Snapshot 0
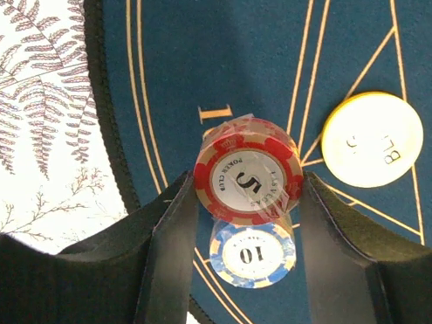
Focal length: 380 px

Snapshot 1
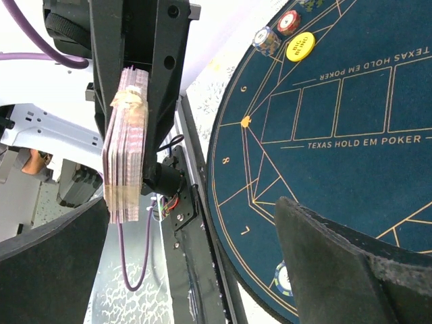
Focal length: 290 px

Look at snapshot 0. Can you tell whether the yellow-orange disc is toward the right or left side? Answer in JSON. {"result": "right"}
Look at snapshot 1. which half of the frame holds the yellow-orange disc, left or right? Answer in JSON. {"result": "right"}
